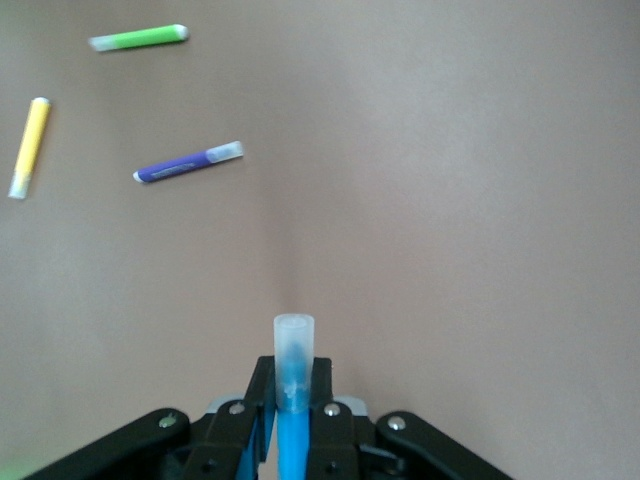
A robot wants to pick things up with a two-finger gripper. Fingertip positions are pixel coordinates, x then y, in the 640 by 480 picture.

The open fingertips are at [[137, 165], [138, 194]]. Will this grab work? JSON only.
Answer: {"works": false, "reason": "slips"}

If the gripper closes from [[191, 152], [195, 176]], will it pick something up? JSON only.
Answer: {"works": true}

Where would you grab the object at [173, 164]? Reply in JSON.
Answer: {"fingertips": [[185, 150], [188, 181]]}

